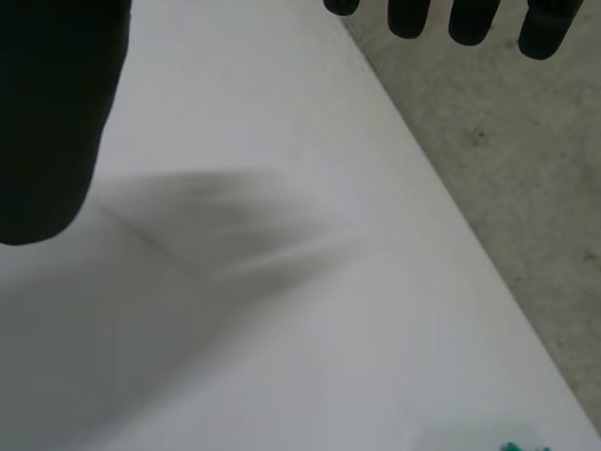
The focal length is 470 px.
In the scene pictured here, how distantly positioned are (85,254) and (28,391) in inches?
2.14

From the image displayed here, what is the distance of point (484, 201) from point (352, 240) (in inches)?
13.24

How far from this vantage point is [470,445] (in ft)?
1.068

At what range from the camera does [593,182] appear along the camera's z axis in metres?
0.540

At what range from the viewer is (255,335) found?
232mm

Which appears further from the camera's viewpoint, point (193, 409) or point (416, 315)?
point (416, 315)

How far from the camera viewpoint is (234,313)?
0.750ft

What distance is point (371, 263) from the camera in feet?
1.164

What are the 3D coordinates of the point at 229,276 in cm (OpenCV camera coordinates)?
(-3.5, 2.6, 23.9)

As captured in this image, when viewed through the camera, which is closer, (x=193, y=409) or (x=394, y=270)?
(x=193, y=409)

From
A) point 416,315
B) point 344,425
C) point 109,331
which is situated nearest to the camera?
point 109,331

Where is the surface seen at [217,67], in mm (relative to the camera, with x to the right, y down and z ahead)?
(-59, -114, 333)

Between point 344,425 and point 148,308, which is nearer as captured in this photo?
point 148,308

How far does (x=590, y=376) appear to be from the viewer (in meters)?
0.572

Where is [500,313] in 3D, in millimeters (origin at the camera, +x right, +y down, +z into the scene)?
(230, 101, 529)

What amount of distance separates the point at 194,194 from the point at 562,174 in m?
0.491

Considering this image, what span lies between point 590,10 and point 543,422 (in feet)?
1.515

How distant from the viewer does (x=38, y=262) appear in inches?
6.82

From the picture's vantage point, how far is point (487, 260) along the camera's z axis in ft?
1.987

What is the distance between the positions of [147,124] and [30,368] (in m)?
0.138

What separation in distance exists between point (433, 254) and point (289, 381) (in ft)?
0.893

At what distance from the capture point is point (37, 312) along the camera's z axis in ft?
0.540

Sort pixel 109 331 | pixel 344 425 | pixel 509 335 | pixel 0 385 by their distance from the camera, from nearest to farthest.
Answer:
pixel 0 385
pixel 109 331
pixel 344 425
pixel 509 335
